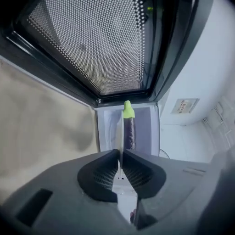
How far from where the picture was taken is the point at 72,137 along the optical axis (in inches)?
6.77

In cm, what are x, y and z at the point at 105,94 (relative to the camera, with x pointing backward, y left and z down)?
(-19.9, 3.5, -6.7)

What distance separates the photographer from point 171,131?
1429mm

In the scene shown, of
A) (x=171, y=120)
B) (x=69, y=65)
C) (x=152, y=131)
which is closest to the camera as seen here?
(x=69, y=65)

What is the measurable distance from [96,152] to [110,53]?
317 mm

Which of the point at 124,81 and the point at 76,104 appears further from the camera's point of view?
the point at 76,104

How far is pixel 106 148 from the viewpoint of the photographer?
0.278 m

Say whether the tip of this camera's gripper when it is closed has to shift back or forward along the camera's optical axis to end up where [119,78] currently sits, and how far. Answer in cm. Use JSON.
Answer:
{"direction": "forward", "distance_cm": 2.1}

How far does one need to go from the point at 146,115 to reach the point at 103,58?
0.719ft

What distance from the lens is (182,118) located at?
125.2 cm

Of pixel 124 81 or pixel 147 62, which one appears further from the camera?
pixel 124 81

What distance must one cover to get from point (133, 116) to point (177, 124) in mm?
2037

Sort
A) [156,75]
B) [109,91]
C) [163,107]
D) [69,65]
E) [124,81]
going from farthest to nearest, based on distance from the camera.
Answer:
[163,107] → [109,91] → [124,81] → [156,75] → [69,65]

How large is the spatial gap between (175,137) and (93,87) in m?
1.945

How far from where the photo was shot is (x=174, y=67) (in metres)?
0.069

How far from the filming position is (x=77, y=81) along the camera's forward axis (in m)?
0.124

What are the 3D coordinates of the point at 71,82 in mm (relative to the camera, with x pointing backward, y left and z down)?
(-116, 93, -69)

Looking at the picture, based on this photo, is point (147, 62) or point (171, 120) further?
point (171, 120)

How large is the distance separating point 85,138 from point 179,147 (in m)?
1.890

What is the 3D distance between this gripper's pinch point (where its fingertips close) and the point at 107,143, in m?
0.192

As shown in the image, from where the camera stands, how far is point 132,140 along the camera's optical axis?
0.431ft

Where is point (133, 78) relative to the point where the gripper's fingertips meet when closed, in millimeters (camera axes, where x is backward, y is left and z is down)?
(-20, -20, -132)

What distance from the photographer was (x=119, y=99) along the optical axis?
0.212m

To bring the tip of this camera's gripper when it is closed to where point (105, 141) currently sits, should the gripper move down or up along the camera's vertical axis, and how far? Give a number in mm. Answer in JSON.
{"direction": "down", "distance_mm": 48}

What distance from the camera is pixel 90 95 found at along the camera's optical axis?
0.179 metres

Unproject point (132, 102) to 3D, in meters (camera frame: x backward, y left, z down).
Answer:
(-0.217, -0.048, -0.050)

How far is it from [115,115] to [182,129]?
2.018m
